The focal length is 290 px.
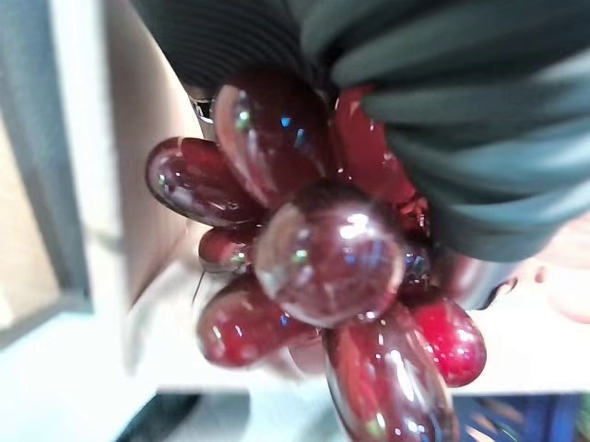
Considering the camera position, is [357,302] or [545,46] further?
[357,302]

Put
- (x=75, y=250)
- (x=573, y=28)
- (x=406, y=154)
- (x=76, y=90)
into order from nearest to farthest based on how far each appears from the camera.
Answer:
(x=573, y=28), (x=406, y=154), (x=76, y=90), (x=75, y=250)

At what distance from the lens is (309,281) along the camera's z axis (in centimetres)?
6.3

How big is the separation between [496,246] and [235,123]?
0.211 feet

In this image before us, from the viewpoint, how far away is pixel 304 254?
0.203 feet

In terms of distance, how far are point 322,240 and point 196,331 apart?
0.047 m

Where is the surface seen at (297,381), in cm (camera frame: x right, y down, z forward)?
(-0.2, 5.0, 10.1)

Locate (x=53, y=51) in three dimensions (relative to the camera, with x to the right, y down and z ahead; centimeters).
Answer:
(-9.0, -6.8, 10.3)

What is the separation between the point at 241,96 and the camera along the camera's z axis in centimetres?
6.5

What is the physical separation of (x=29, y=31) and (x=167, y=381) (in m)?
0.136

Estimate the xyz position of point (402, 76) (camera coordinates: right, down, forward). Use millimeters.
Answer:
(18, -29, 52)

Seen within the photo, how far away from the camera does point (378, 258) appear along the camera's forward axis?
6.2 centimetres

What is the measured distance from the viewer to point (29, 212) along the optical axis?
129mm

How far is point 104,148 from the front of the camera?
0.096m

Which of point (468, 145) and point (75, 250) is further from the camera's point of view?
point (75, 250)

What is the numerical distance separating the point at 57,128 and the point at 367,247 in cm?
13.3

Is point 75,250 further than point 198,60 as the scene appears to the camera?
Yes

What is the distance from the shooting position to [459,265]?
0.243 feet

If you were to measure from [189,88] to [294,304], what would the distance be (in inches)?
2.61

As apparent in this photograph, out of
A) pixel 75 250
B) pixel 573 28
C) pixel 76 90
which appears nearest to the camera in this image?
pixel 573 28

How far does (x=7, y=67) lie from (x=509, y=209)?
166mm

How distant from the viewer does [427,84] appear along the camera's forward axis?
50 mm

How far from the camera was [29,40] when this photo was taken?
102 mm
